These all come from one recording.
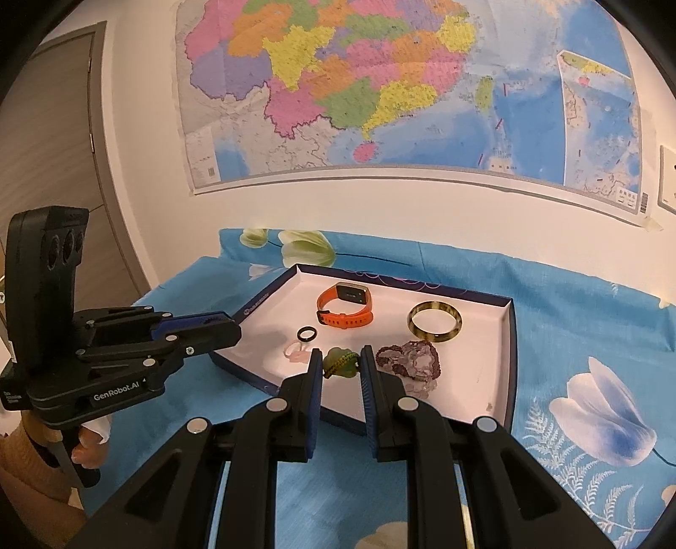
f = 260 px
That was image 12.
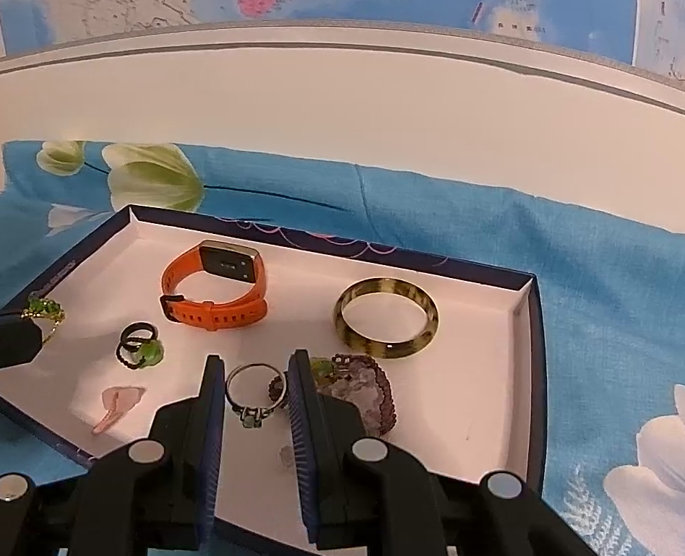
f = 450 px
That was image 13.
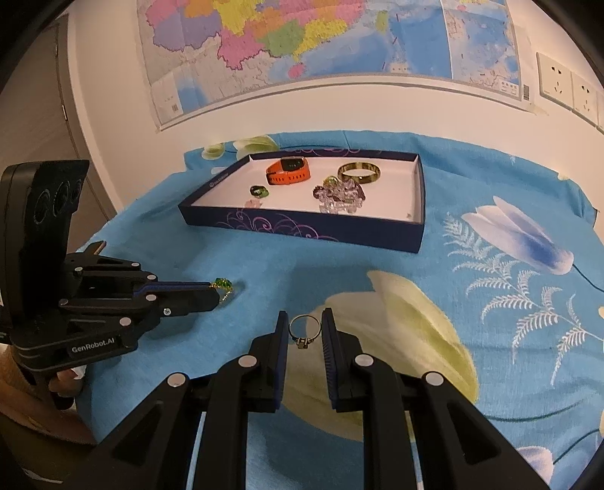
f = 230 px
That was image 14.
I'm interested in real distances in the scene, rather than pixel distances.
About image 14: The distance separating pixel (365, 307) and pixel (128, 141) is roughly 104.6 cm.
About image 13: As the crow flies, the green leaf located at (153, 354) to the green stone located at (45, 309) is 9.0 cm.
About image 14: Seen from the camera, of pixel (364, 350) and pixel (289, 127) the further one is pixel (289, 127).
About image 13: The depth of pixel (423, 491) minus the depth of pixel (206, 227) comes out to -22.9 cm.
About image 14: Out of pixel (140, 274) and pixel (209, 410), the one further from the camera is pixel (140, 274).
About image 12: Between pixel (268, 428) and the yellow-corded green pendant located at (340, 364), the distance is 5.8 cm.
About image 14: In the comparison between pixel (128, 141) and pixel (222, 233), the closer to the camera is pixel (222, 233).
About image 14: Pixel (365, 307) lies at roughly 15.6 cm from the camera.
